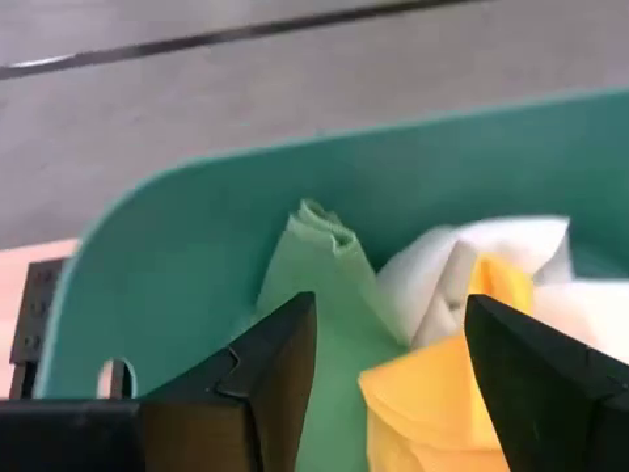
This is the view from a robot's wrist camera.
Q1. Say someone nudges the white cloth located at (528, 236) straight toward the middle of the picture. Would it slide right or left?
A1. Left.

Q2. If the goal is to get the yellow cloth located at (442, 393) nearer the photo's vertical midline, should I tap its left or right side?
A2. Right.

